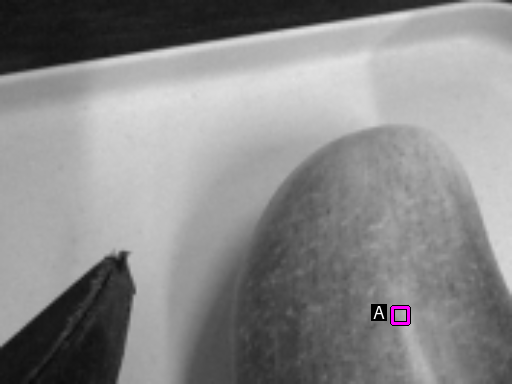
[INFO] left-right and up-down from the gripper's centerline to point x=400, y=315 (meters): right: 0.006, then down: 0.008
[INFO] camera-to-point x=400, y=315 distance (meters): 0.100
